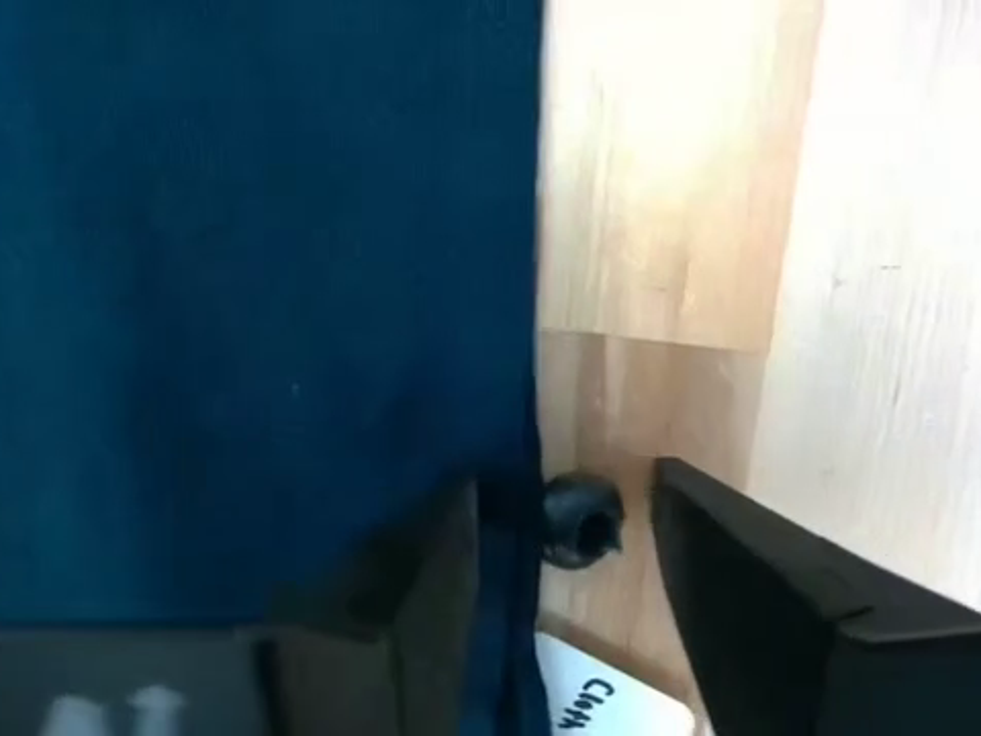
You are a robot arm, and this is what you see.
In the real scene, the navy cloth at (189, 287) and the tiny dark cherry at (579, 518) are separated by 7 cm, point to point.
